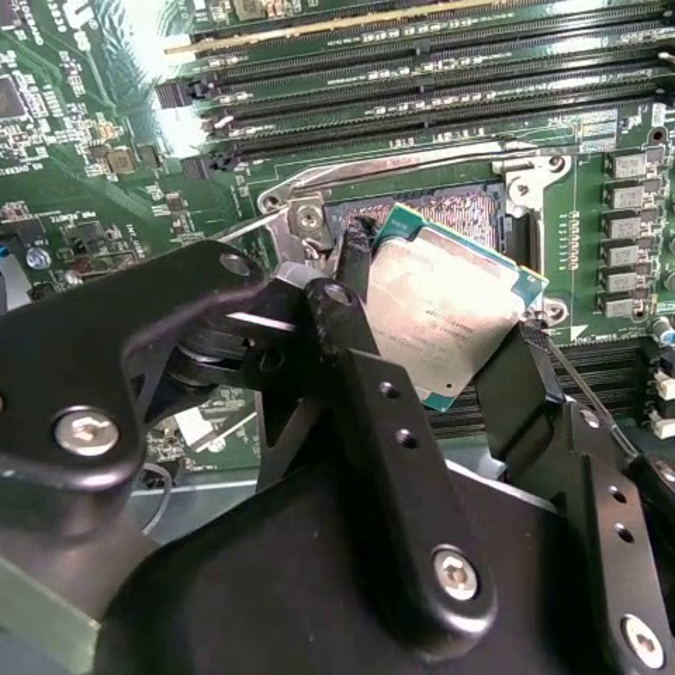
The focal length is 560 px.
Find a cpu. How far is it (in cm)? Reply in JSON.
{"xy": [440, 318], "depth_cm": 14.4}
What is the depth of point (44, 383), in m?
0.065
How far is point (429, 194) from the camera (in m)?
0.183
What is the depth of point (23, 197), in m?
0.185
